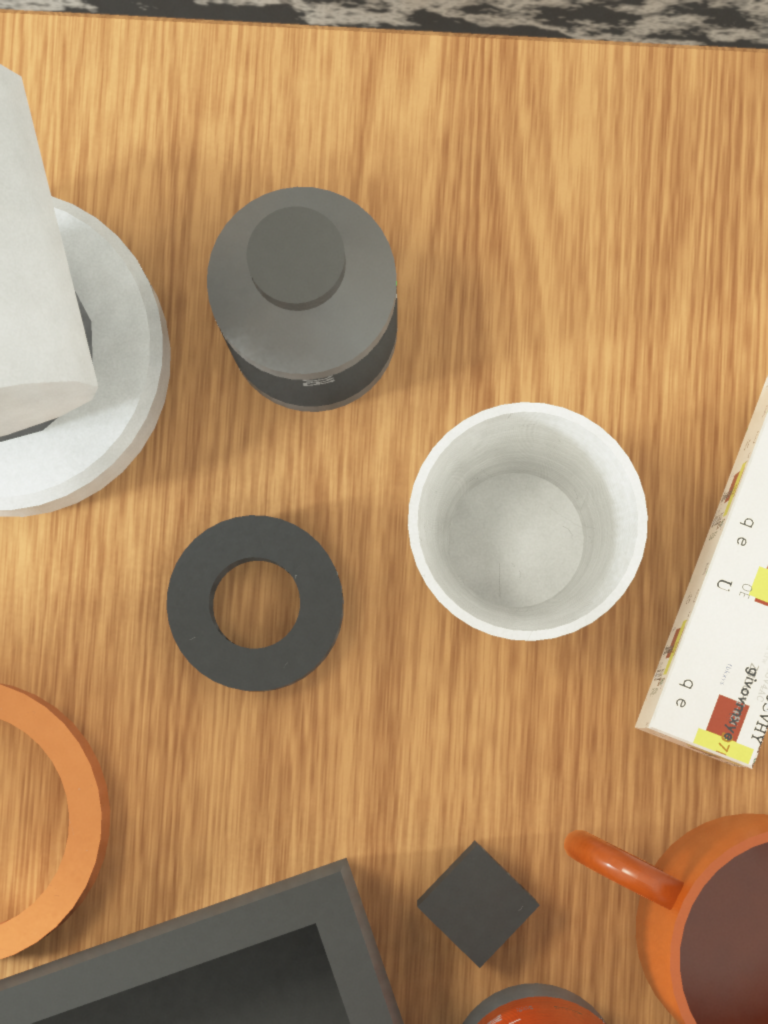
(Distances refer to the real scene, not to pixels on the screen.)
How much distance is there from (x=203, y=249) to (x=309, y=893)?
24.2 cm

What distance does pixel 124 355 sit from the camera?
80.3 centimetres

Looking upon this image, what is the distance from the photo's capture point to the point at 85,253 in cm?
80.6

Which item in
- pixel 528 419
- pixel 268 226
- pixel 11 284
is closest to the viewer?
pixel 11 284

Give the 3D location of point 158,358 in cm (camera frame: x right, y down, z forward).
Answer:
(-7.8, -5.3, 80.6)

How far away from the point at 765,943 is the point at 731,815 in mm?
46

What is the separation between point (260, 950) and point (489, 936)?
0.08 m

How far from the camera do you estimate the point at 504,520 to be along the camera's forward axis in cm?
82.8

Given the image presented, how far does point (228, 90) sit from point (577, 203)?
134 millimetres

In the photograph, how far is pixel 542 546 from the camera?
0.83 m

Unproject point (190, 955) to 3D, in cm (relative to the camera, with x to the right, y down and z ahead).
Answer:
(-6.2, 14.2, 74.5)

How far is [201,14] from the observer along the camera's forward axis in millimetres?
1330

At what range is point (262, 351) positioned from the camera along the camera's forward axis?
2.426ft

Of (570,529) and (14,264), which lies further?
(570,529)

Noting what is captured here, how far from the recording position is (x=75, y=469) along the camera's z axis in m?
0.80

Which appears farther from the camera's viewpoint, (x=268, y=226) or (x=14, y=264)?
(x=268, y=226)

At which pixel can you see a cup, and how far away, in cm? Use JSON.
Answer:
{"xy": [527, 521], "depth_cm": 82.8}

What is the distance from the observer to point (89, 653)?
829 millimetres
